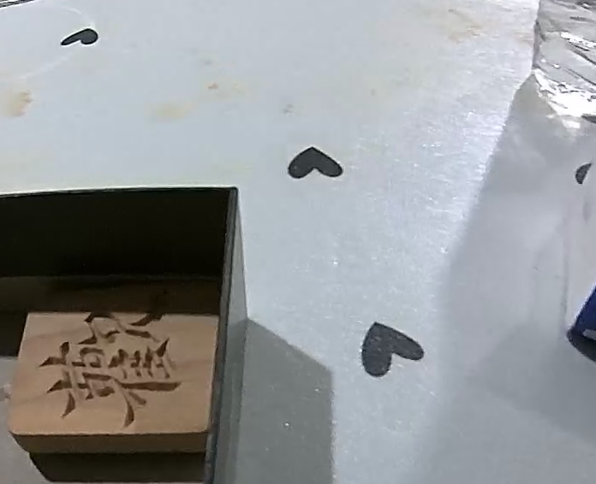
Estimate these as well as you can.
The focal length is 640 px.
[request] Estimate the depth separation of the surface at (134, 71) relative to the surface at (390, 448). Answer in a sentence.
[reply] The surface at (134, 71) sits 17.8 cm further back.
